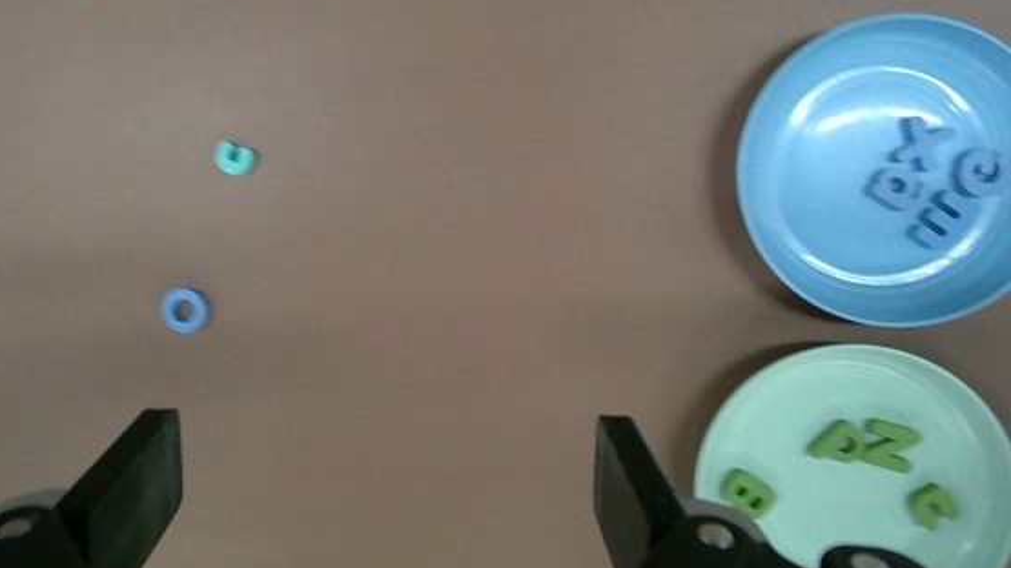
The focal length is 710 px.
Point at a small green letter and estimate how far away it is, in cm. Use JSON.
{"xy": [742, 492], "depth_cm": 47.5}
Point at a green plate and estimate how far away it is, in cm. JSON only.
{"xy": [802, 448], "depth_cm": 47.5}
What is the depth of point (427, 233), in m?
0.50
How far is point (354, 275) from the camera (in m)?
0.51
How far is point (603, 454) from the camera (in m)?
0.14
